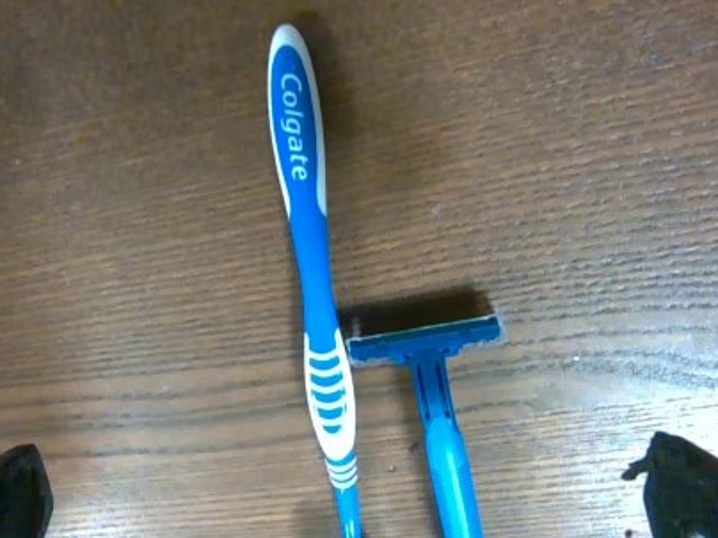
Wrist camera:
Next: point (358, 396) or point (710, 54), which is closer to the camera? -> Point (710, 54)
Work out which of point (446, 98) and point (167, 357) is closer to the camera. -> Point (446, 98)
Report the depth value at point (301, 308). Report lengths in cm. -> 16.7 cm
